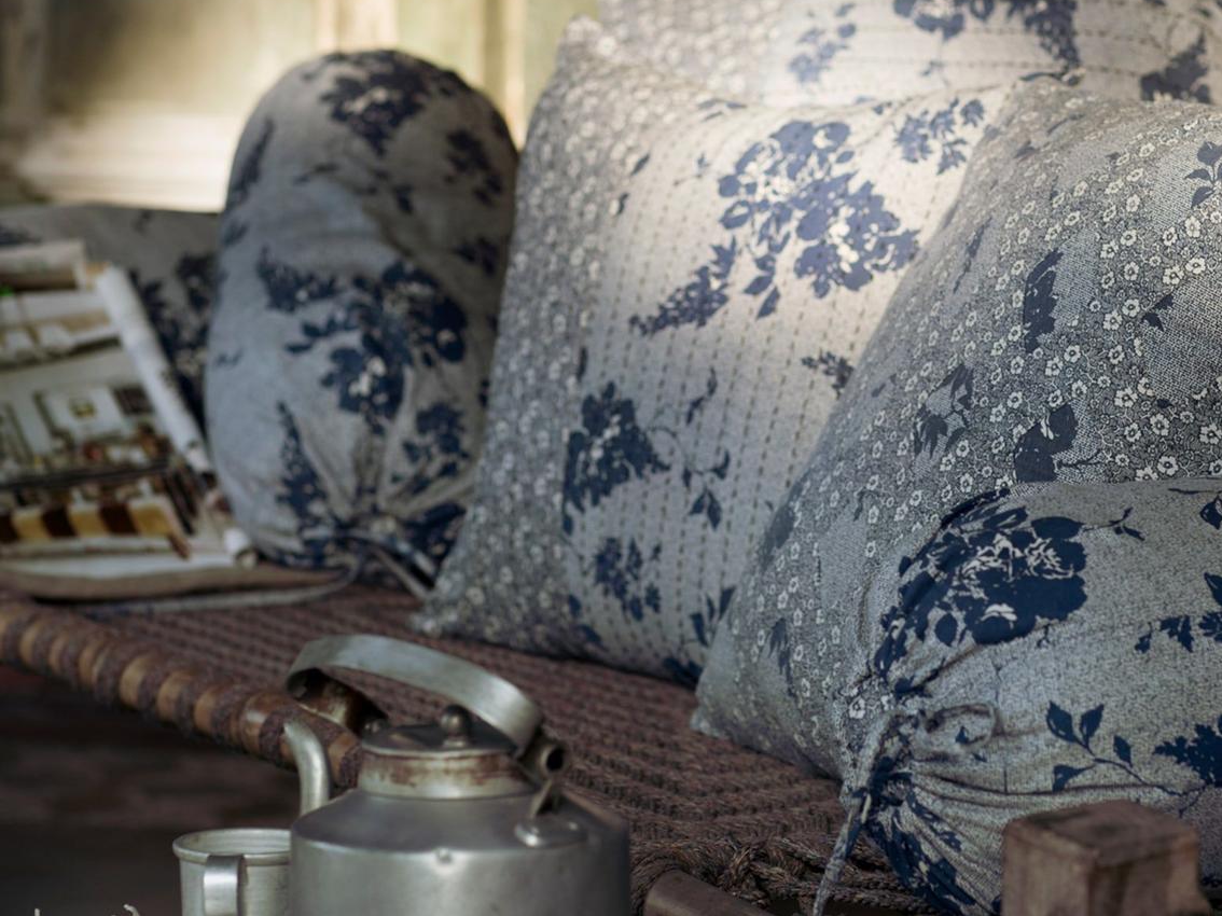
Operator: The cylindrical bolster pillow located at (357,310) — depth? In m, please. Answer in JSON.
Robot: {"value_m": 2.71}
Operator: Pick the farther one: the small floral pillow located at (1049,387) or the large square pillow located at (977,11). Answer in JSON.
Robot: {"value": "large square pillow"}
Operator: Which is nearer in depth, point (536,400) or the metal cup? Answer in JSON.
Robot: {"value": "metal cup"}
